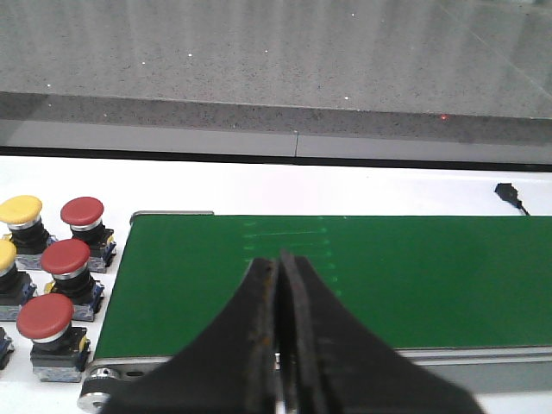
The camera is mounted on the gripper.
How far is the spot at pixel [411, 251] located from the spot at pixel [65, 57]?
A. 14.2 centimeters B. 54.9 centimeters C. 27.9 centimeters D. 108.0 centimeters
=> B
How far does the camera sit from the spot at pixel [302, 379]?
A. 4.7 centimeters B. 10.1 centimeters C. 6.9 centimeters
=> C
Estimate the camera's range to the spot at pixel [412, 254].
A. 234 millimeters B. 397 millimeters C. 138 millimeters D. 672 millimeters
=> B
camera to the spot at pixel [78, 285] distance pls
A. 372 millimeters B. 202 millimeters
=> A
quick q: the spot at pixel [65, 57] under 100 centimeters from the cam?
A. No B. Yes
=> B
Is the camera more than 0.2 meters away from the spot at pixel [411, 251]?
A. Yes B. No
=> A
